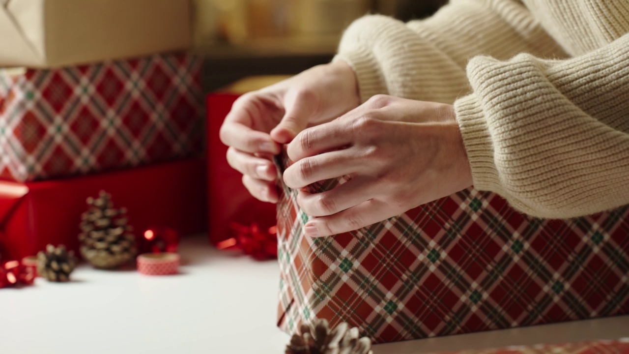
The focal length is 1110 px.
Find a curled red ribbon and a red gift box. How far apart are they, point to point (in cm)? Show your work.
Curled red ribbon: at (252, 241), depth: about 124.0 cm
Red gift box: at (228, 178), depth: about 127.9 cm
Difference in the image plane: about 7.6 cm
Depth difference = 127.9 - 124.0 = 3.9 cm
Straight-line distance = sqrt(difference in the image plane^2 + depth difference^2) = sqrt(7.6^2 + 3.9^2) = 8.5 cm
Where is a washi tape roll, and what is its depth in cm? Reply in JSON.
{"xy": [157, 263], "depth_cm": 118.3}
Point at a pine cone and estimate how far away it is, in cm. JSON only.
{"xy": [105, 234], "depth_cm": 120.9}
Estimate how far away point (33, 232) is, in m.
1.20
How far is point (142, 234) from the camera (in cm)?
126.9
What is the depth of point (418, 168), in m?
0.90
